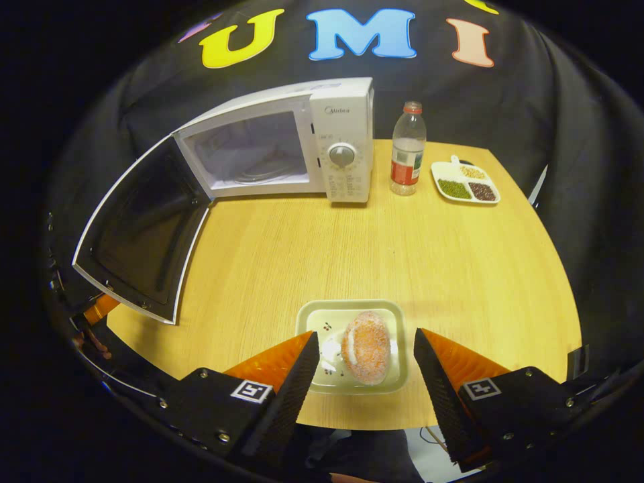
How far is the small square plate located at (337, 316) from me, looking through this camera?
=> About 29 centimeters.
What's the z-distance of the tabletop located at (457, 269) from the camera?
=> About 29 centimeters.
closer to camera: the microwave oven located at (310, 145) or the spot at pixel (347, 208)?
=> The microwave oven located at (310, 145).
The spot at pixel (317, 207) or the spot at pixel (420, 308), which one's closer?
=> The spot at pixel (420, 308).
